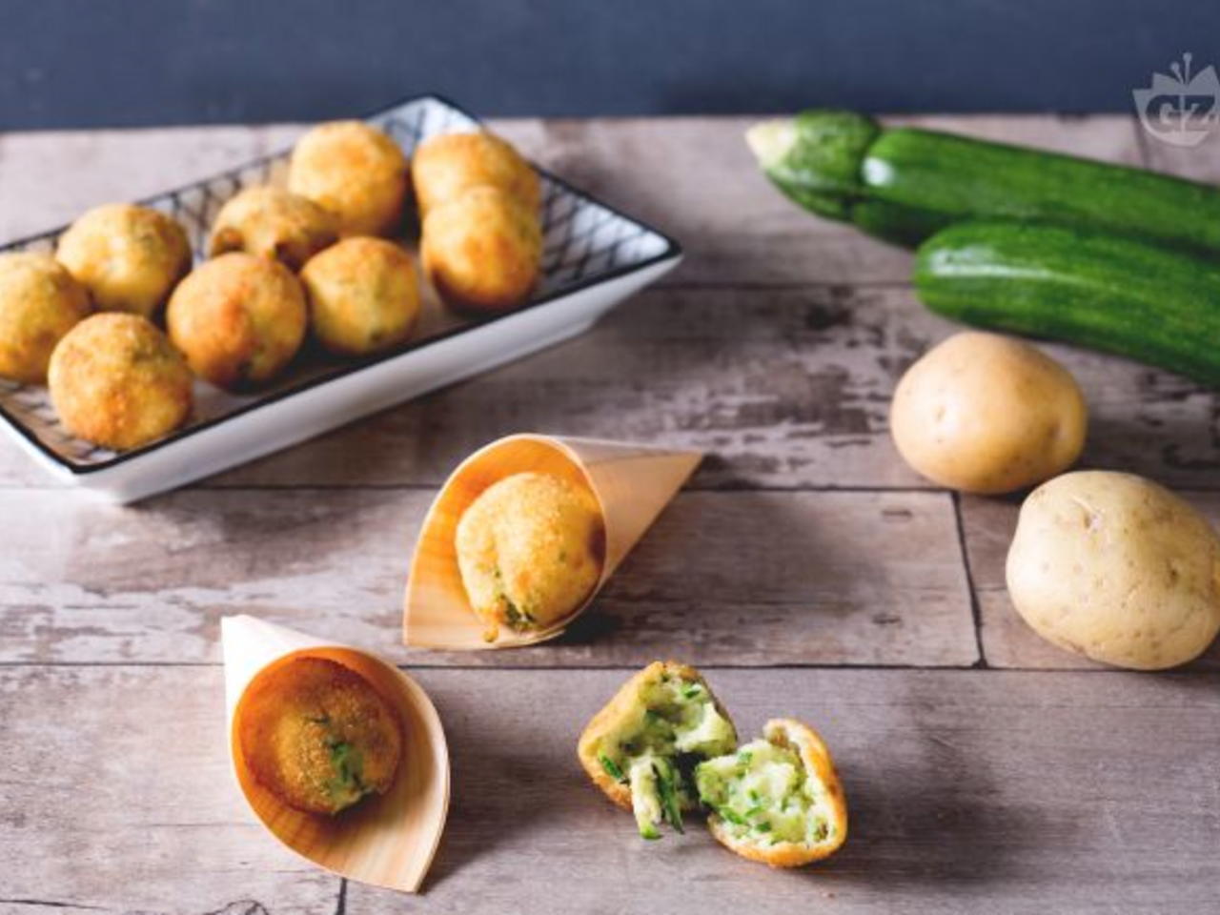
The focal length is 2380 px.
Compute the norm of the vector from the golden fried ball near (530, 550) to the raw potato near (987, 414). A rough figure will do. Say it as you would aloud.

Fourteen centimetres

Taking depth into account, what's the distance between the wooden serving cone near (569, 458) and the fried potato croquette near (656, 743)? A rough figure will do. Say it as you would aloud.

Ten centimetres

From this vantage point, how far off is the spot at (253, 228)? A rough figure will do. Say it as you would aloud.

Seventy-two centimetres

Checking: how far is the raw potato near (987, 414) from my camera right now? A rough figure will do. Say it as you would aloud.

Sixty-seven centimetres

